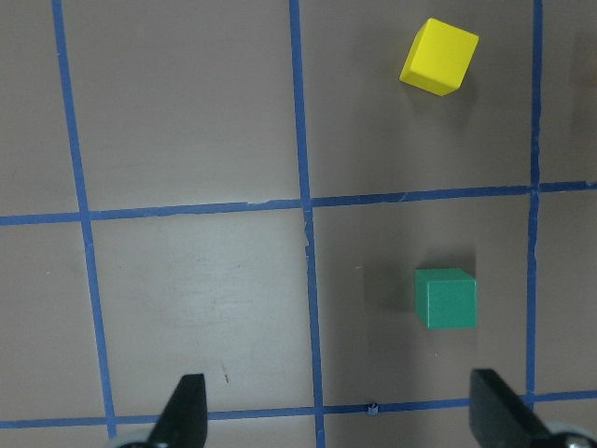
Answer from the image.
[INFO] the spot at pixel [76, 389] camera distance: 19.5 inches
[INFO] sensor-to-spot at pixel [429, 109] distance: 17.6 inches
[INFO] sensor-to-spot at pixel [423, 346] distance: 19.1 inches
